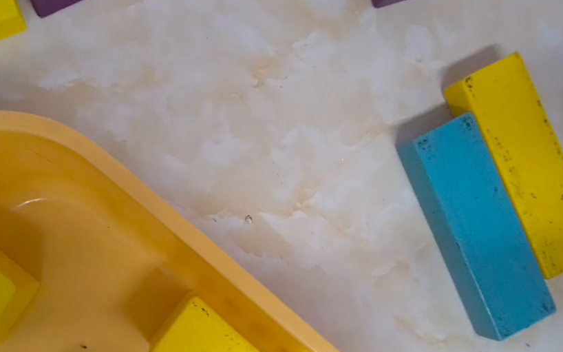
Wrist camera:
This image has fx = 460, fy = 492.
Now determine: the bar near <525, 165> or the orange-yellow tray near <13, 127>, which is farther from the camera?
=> The bar.
